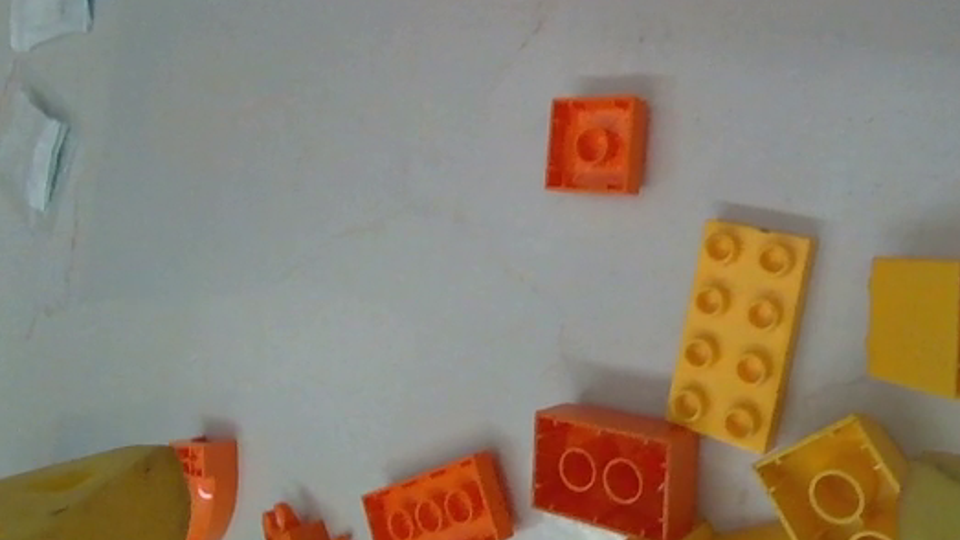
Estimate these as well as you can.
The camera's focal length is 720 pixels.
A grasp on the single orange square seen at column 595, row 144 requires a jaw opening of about three centimetres.
